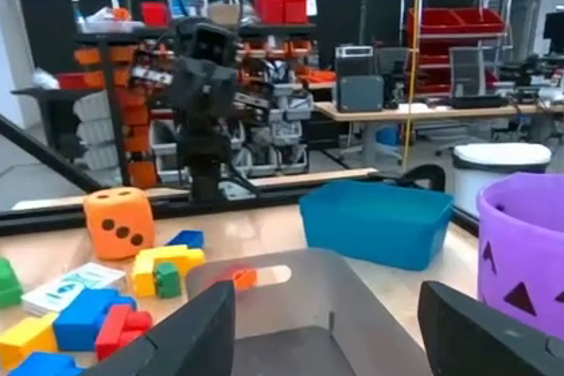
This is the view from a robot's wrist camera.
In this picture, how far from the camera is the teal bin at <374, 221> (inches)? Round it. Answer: About 21 inches from the camera.
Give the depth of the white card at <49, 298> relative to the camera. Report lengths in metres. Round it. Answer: Estimated at 0.46 metres.
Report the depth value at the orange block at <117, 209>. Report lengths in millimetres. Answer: About 562 millimetres.
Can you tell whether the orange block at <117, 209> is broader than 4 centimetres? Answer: Yes.
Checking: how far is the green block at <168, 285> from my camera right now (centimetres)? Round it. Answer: Close to 48 centimetres.
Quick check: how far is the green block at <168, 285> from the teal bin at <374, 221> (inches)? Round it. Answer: approx 10 inches
